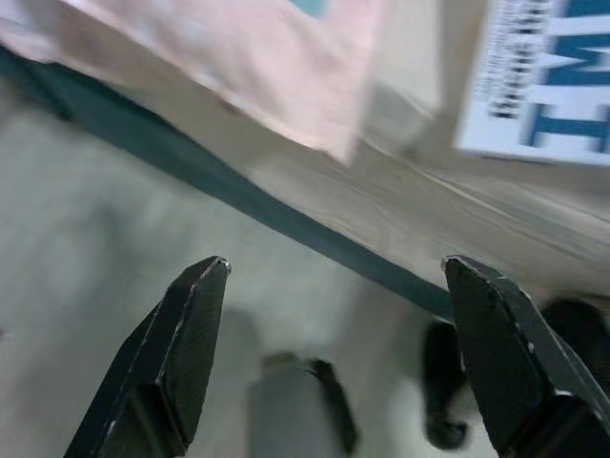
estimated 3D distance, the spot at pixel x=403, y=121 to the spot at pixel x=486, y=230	12.4 centimeters
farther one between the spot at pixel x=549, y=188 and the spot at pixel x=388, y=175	the spot at pixel x=388, y=175
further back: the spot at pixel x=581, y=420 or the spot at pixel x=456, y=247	the spot at pixel x=456, y=247
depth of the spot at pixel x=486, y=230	32.9 centimeters
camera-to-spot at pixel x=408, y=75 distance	27.2 centimeters
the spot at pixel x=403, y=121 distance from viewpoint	28.3 centimeters
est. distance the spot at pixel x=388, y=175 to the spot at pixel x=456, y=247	11.0 centimeters
